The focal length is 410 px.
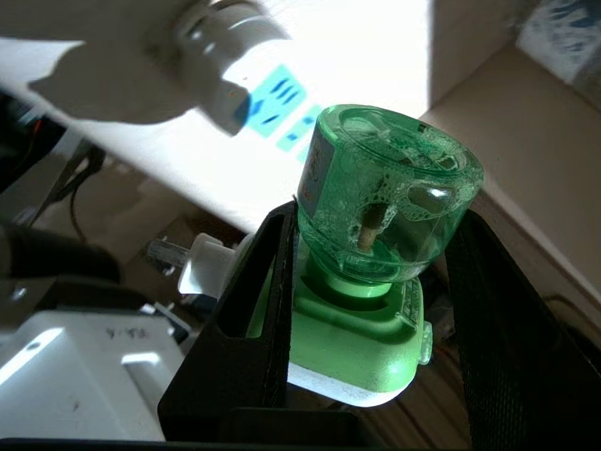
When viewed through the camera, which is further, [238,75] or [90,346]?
[90,346]

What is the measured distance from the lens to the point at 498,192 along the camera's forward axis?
1.095 ft

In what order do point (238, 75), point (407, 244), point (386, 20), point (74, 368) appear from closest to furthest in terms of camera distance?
point (407, 244), point (238, 75), point (386, 20), point (74, 368)

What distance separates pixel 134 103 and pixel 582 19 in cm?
30.0

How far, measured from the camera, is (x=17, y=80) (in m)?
0.160

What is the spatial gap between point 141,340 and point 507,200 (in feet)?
1.386

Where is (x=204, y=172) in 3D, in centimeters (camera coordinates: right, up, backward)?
(-5.8, 3.2, -25.5)

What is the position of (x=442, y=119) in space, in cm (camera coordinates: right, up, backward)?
(13.2, 9.7, -36.7)

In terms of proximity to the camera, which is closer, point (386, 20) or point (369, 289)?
point (369, 289)

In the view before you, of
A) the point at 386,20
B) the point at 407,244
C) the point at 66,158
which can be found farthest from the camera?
the point at 66,158

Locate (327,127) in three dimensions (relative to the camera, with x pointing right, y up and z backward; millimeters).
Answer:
(7, 25, -106)

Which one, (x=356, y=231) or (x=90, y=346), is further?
(x=90, y=346)

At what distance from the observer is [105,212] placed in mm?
1384

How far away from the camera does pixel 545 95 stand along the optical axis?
0.343 metres

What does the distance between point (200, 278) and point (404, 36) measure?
0.760ft

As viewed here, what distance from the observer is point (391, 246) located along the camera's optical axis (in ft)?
0.354

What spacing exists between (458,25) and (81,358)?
1.442ft

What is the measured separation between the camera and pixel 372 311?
124mm

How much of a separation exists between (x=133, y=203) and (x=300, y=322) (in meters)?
1.439

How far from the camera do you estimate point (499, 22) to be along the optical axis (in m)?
0.337

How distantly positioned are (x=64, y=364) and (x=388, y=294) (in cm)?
37.7

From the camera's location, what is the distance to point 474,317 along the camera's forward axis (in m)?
0.095

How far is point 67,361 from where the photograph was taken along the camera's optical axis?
1.293 ft
